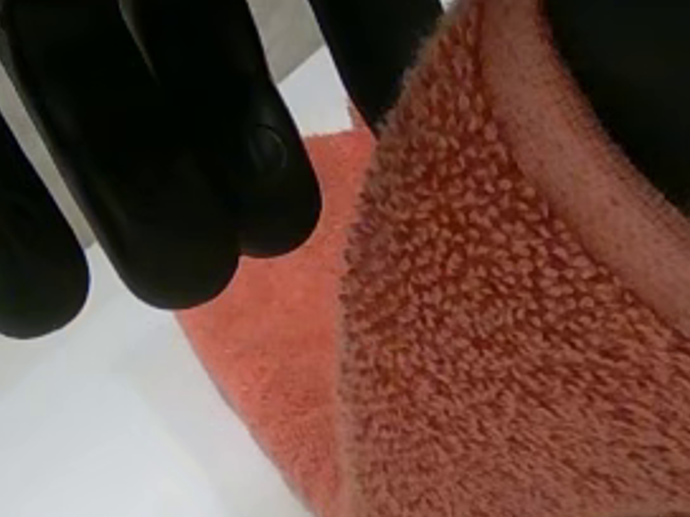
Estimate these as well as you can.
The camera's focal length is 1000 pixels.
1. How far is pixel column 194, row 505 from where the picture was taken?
32.7 centimeters
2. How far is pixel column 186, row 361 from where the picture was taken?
42.6 centimeters
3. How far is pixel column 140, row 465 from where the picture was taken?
37.5 centimeters
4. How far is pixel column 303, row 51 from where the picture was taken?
73.3 centimeters
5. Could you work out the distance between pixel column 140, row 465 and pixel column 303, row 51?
42.7 centimeters
